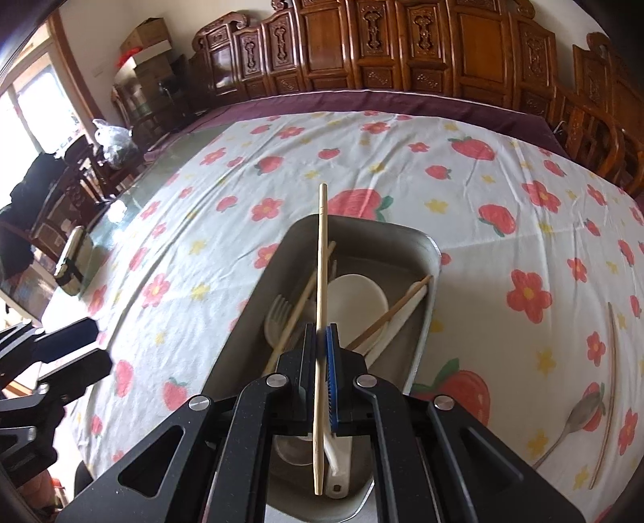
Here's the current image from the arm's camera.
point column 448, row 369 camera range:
16.2cm
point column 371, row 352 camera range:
17.5cm
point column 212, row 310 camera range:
24.0cm
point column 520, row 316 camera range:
16.6cm
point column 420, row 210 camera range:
25.6cm
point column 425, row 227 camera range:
24.2cm
